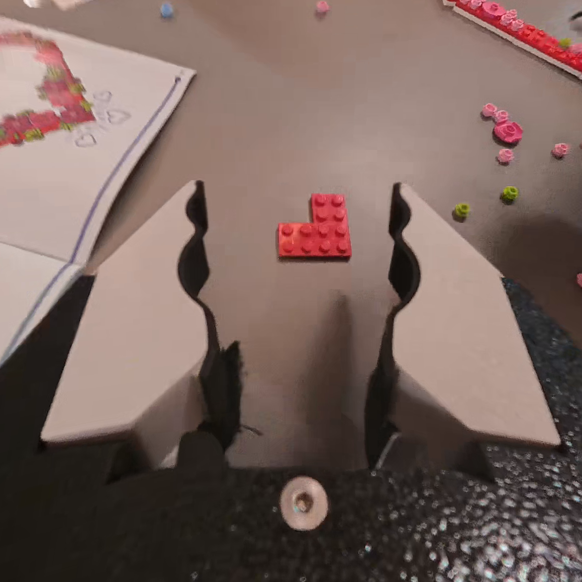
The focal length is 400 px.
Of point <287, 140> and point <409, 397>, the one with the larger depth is point <287, 140>.
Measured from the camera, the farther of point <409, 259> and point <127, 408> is point <409, 259>.
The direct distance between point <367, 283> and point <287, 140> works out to 8.5 cm.
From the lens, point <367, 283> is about 17.5 cm away.
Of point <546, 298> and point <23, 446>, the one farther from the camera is point <546, 298>.
